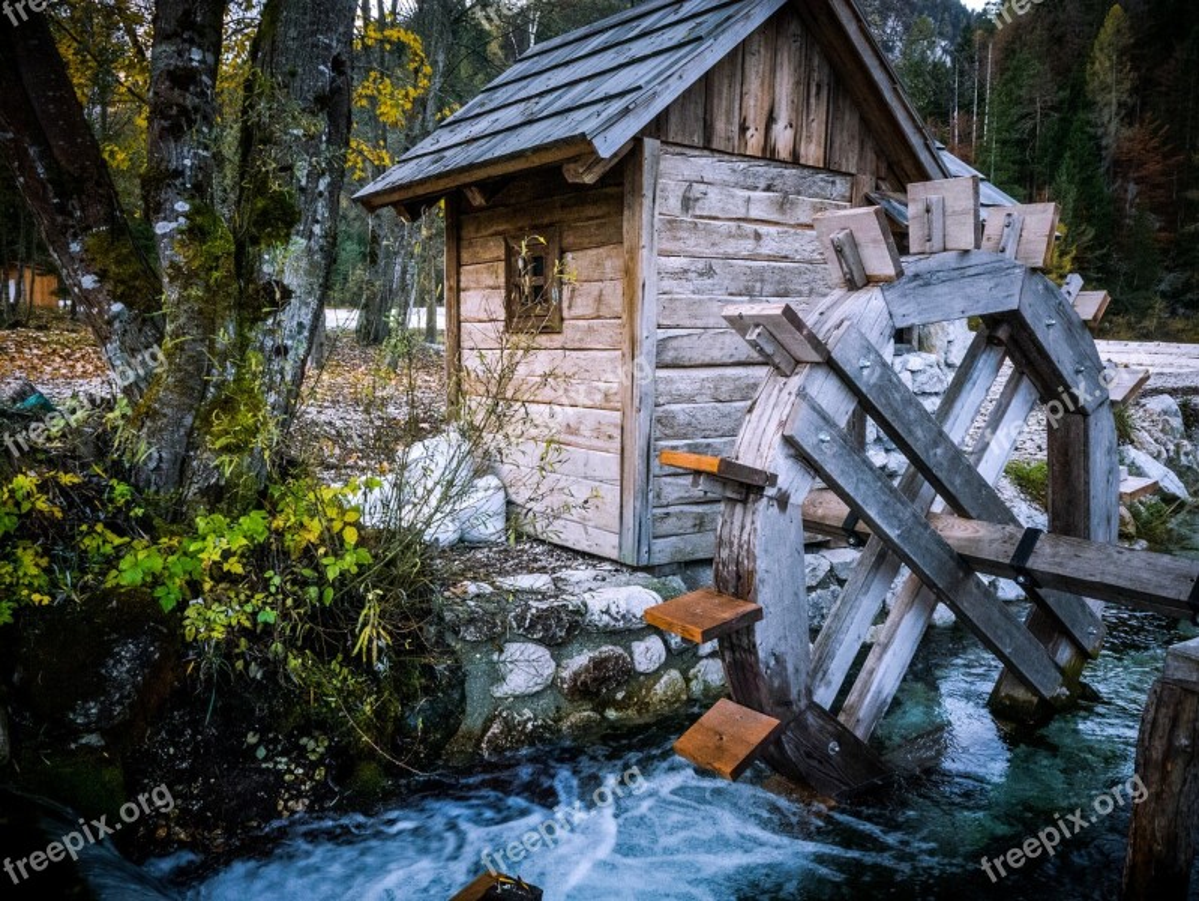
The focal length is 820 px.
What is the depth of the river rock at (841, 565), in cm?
642.6
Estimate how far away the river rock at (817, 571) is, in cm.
626.6
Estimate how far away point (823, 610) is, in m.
6.238
